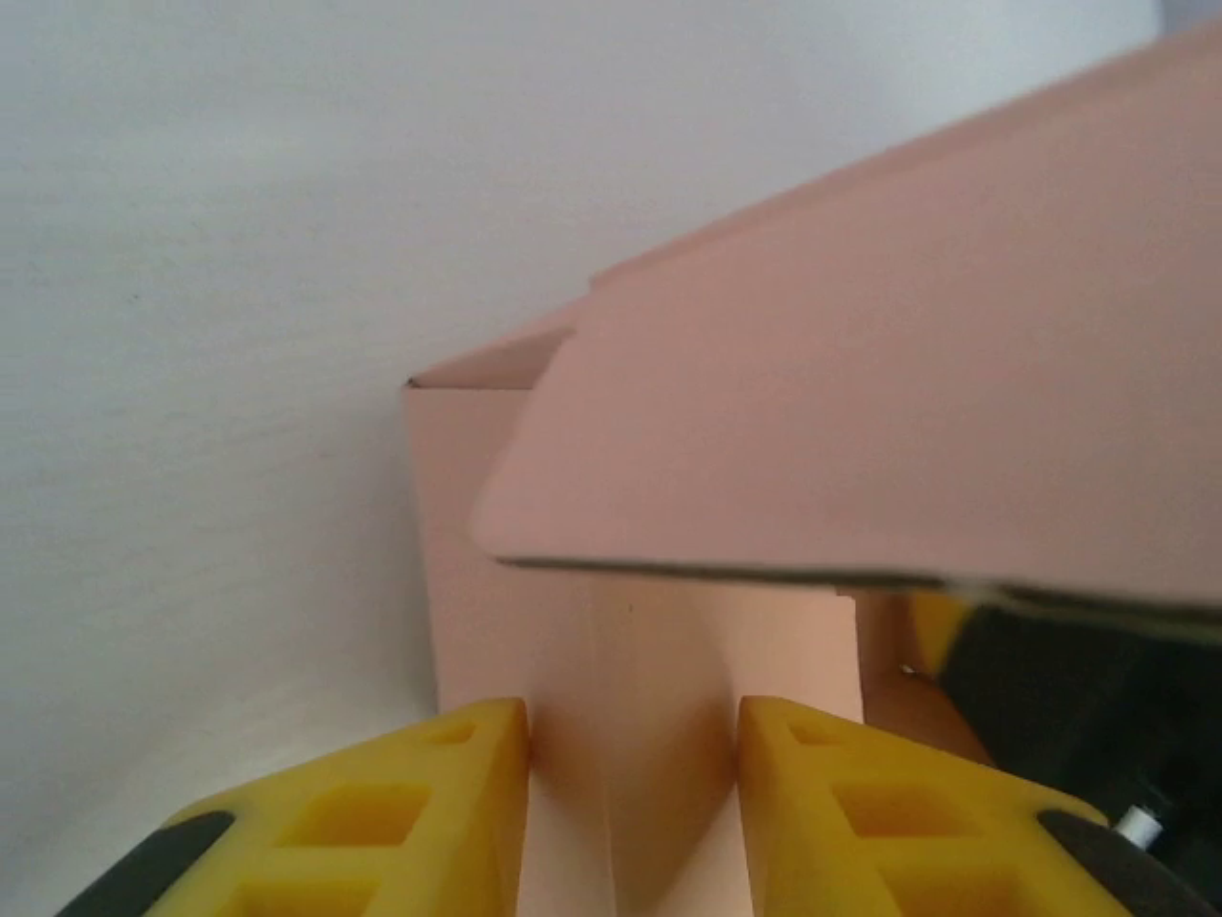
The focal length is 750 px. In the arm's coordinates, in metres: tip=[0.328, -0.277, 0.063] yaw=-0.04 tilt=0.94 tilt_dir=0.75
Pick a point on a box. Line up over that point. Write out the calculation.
Box: pixel (631, 650)
Going straight down, the gripper lands at: (620, 736)
Error right in the image: about -0.004 m
Error up in the image: about 0.011 m
Image right, in the arm's axes = (cos(yaw), sin(yaw)) = (cos(-0.04), sin(-0.04)) = (0.999, -0.040)
Image up, in the arm's axes = (-sin(yaw), cos(yaw)) = (0.040, 0.999)
Move = error right * image right + error up * image up = -0.004 * (0.999, -0.040) + 0.011 * (0.040, 0.999) = (-0.004, 0.011) m
Goal = tip + move = (0.328, -0.277) + (-0.004, 0.011) = (0.324, -0.266) m
Length of the move = sqrt((-0.004)^2 + 0.011^2) = 0.012 m
Already lined up (within 0.02 m)? 0.012 < 0.02, so yes
